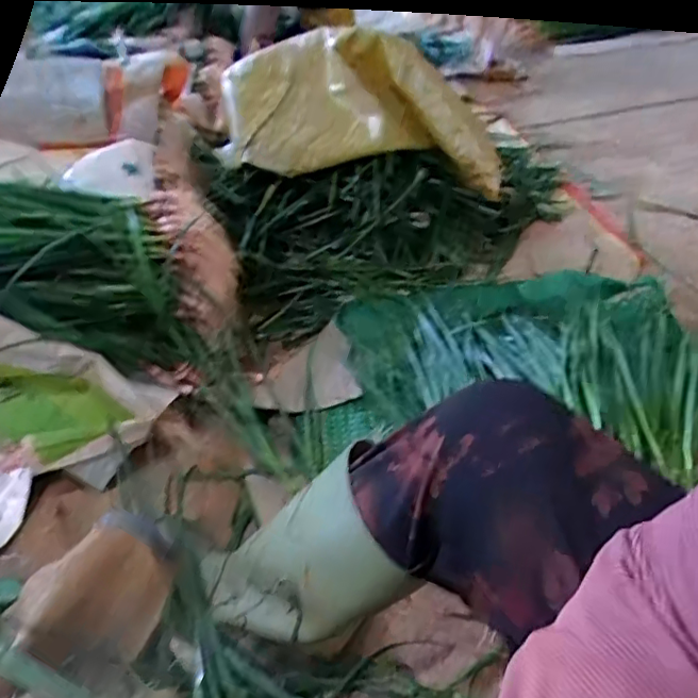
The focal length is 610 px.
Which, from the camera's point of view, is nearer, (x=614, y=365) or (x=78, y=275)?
(x=78, y=275)

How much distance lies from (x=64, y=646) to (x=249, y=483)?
31.7cm

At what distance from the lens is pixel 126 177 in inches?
40.30

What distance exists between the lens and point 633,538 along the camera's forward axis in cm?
30.9

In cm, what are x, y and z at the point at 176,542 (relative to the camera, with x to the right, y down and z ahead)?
(-18.6, 20.7, 65.6)

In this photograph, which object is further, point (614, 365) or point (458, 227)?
point (458, 227)

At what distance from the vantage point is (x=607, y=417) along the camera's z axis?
0.825 m

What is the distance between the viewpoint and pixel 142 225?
865 mm

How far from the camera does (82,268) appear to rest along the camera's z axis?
77.8cm

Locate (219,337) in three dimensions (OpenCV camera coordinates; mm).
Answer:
(-193, -17, 913)

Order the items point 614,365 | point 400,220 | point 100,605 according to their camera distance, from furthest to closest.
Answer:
point 400,220 → point 614,365 → point 100,605

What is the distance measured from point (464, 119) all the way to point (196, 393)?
0.617 m

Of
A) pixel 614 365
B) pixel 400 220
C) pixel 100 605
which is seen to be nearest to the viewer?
pixel 100 605

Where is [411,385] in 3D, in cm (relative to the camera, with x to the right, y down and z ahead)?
(9.1, 5.4, 89.5)

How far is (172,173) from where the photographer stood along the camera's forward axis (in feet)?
3.600

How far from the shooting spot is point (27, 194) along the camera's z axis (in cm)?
78.7

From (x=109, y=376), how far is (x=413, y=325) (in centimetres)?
44.7

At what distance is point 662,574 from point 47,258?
0.730 metres

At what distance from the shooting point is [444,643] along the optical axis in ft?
2.164

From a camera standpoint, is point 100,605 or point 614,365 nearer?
point 100,605

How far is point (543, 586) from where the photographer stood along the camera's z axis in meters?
0.387

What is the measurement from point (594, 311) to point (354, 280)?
15.44 inches

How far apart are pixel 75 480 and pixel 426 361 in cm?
52.1
